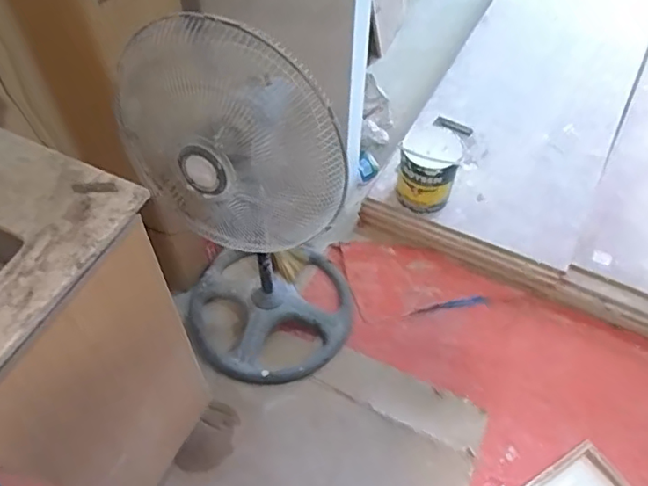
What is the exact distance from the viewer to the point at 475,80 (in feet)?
7.304

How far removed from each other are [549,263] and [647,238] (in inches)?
12.02

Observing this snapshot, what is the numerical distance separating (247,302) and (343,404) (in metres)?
0.408

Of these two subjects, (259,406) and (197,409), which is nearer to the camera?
(197,409)

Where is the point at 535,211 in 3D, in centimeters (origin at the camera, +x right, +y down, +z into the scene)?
(65.2, -9.7, 183.5)

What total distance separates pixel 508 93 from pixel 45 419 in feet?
6.359

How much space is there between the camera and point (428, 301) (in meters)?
1.811

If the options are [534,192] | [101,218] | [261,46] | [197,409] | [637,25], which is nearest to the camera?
[101,218]

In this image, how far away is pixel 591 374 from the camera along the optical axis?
5.475ft

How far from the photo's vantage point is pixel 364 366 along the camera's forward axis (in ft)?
5.223

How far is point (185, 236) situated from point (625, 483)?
4.286ft

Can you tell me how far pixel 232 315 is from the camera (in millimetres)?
1701

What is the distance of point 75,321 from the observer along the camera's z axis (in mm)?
791

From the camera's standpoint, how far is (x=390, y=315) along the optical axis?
5.706ft

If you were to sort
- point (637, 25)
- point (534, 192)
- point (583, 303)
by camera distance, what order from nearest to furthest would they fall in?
point (583, 303), point (534, 192), point (637, 25)

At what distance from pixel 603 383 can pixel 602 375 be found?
22mm

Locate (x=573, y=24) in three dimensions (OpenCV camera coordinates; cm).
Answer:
(104.6, -92.8, 251.9)

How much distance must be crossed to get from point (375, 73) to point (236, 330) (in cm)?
140.8

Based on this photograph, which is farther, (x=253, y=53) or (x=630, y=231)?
(x=630, y=231)

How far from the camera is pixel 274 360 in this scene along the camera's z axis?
160.9 centimetres

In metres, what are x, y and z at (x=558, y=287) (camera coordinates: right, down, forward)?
(0.676, 0.133, 1.719)

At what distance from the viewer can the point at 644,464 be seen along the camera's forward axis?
1.527 meters

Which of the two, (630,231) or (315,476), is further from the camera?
(630,231)
